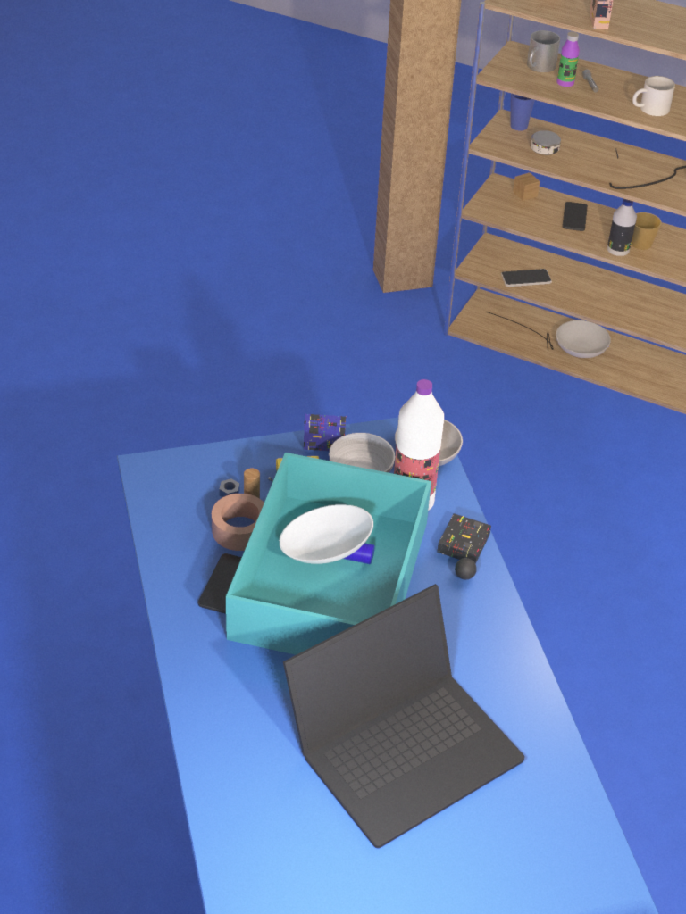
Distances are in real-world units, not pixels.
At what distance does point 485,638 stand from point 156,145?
10.584ft

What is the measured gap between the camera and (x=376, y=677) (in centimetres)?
255.1

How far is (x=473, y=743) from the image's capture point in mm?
2546

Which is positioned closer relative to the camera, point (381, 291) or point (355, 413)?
point (355, 413)

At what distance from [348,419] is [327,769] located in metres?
1.960

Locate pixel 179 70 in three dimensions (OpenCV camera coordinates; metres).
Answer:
(-0.659, -1.557, 5.839)

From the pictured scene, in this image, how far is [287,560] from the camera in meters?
2.858

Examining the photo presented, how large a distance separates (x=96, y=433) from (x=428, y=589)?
1932 millimetres

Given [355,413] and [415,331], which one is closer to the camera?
[355,413]

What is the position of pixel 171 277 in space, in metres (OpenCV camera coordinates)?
(-0.571, -0.598, 4.825)

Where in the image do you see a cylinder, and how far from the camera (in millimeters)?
[252,482], 2929 millimeters

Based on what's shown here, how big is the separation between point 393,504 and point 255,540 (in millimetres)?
327

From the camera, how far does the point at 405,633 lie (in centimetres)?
255.8

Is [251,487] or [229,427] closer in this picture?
[251,487]

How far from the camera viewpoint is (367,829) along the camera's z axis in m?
2.412

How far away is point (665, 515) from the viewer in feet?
13.440

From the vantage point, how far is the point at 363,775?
2.490 meters

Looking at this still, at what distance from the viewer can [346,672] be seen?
2.507 metres
